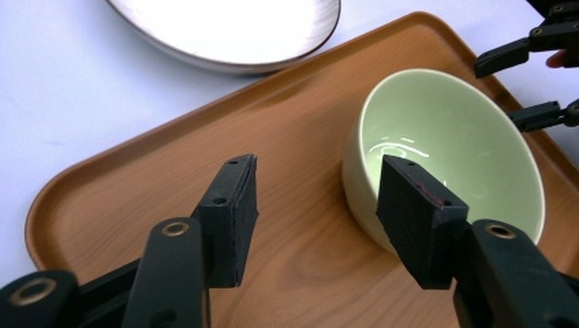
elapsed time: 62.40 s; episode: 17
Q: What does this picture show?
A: It shows black gripper jaws on either side of the wall of a light green bowl on a wooden-looking tray, with a white dish nearby.
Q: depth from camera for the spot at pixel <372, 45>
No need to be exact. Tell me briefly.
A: Estimated at 0.35 m.
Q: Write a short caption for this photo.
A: A gripper reaching for a pale green bowl on a brown tray.
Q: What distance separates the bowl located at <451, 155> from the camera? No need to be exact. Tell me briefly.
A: 0.28 m from the camera.
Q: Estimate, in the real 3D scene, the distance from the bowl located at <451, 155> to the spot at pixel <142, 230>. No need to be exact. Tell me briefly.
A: About 0.27 m.
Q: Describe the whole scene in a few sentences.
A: A pale green bowl is tipped at an angle on a brown wood-grain tray, with one black gripper jaw reaching inside it and the other outside. A white dish with a dark rim sits at the top of the view on a pale surface. More black gripper parts reach in from the upper right.
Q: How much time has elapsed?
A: 62.40 s
